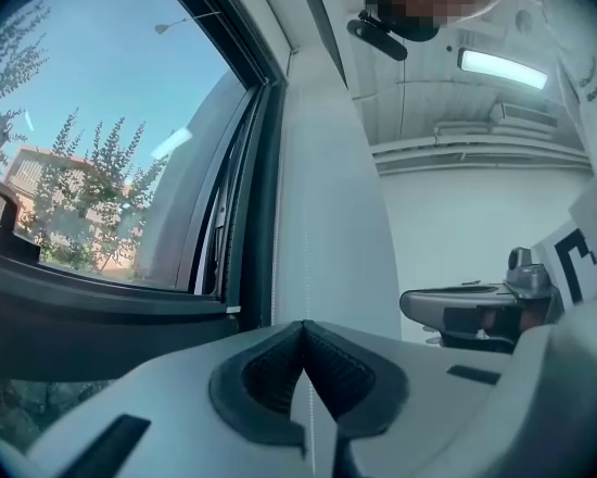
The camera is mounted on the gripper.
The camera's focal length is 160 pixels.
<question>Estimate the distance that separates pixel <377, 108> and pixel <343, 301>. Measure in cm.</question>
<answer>roughly 190.5 cm</answer>
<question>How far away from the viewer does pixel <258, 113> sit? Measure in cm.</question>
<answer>Looks like 41.1 cm.</answer>
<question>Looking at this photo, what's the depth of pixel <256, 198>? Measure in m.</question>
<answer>Estimated at 0.345 m.</answer>
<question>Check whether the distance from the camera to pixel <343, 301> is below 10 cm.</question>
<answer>no</answer>
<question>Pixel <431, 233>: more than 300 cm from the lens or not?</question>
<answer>no</answer>
